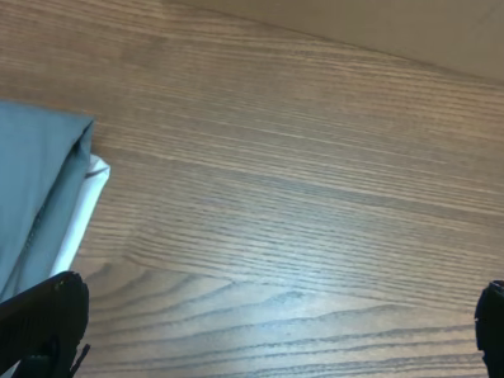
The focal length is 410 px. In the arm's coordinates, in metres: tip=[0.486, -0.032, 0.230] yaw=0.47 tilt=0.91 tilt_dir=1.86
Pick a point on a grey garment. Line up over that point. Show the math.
Grey garment: pixel (3, 180)
Spot straight below the gripper: (209, 326)
Error right in the image ≈ -0.131 m
Error up in the image ≈ 0.073 m
Image right, in the arm's axes = (cos(yaw), sin(yaw)) = (cos(0.47), sin(0.47)) = (0.892, 0.453)
Image up, in the arm's axes = (-sin(yaw), cos(yaw)) = (-0.453, 0.892)
Move = error right × image right + error up × image up = -0.131 × (0.892, 0.453) + 0.073 × (-0.453, 0.892) = (-0.150, 0.006) m
Goal = tip + move = (0.486, -0.032) + (-0.150, 0.006) = (0.336, -0.026) m
Length of the move = √((-0.150)² + 0.006²) = 0.150 m
Lined up to begin with (within 0.02 m)? 0.150 ≥ 0.02, so no
